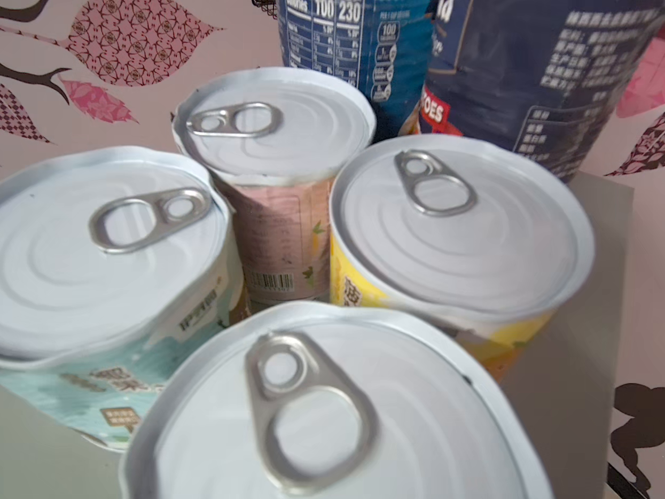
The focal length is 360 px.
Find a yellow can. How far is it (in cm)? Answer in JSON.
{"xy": [459, 243], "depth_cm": 10.2}
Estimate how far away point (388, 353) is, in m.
0.078
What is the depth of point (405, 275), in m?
0.094
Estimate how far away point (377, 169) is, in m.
0.120
